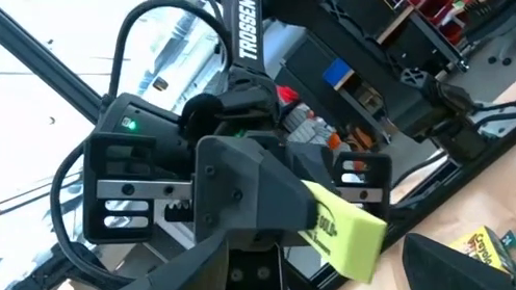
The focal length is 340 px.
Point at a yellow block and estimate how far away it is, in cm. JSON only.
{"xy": [346, 235], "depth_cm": 10.1}
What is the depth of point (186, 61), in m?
3.887
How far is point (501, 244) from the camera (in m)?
0.340
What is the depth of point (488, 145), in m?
0.476
